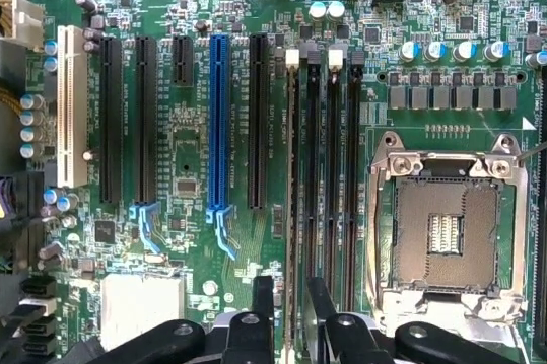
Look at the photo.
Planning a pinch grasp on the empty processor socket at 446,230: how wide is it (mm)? Close to 49 mm.
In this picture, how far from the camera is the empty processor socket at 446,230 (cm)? Maybe 20.2 cm.
